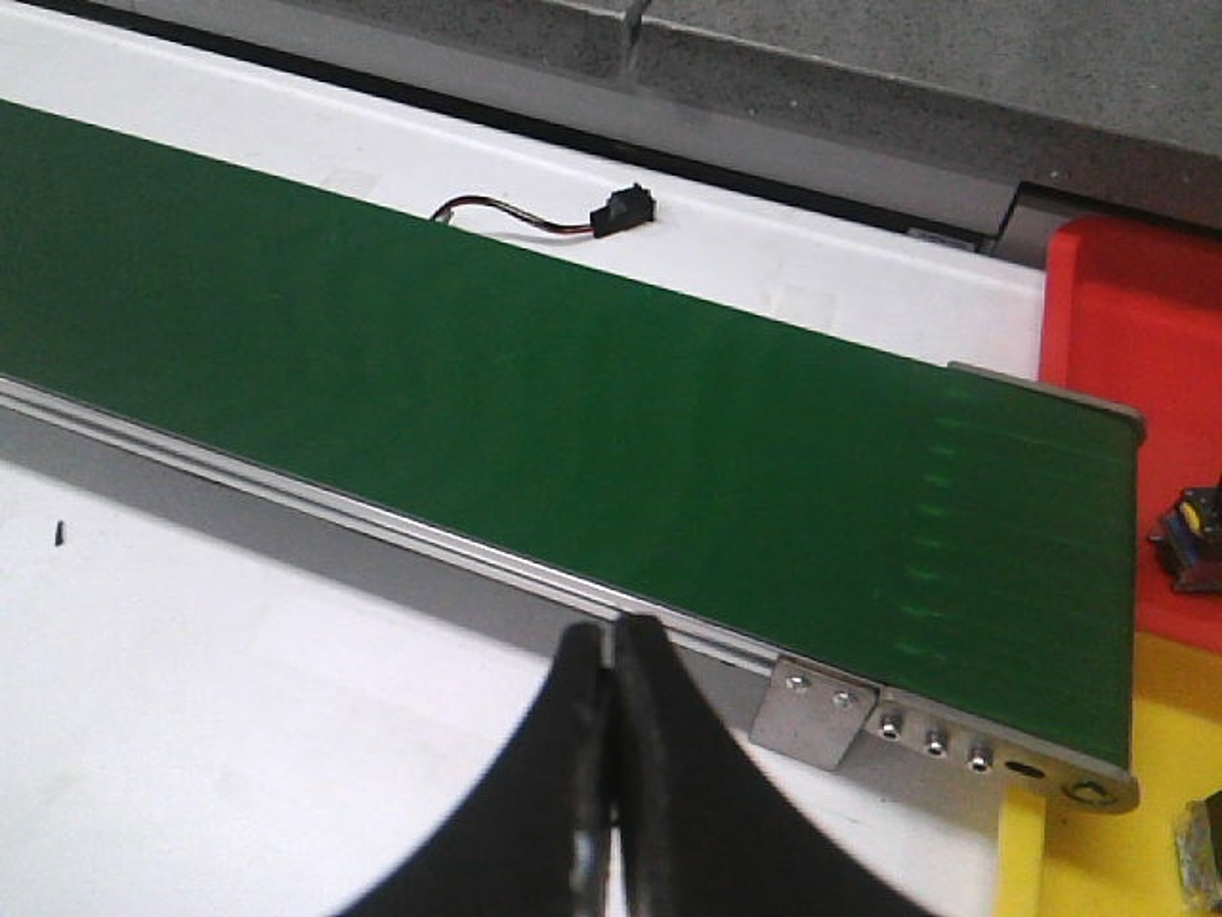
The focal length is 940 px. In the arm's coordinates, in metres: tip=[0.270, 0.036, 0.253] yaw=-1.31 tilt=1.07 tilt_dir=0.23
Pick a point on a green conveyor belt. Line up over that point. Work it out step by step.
Green conveyor belt: at (573, 413)
Going straight down, the gripper lands: below the picture
Error right in the picture ≈ -0.010 m
Error up in the picture ≈ 0.195 m
Picture right, in the arm's axes = (cos(yaw), sin(yaw)) = (cos(-1.31), sin(-1.31)) = (0.258, -0.966)
Picture up, in the arm's axes = (-sin(yaw), cos(yaw)) = (0.966, 0.258)
Move = error right × picture right + error up × picture up = -0.010 × (0.258, -0.966) + 0.195 × (0.966, 0.258) = (0.186, 0.060) m
New position = tip + move = (0.270, 0.036) + (0.186, 0.060) = (0.456, 0.096) m
Distance to move = √(0.186² + 0.060²) = 0.195 m
Lined up already (within 0.02 m)? 0.195 ≥ 0.02, so no
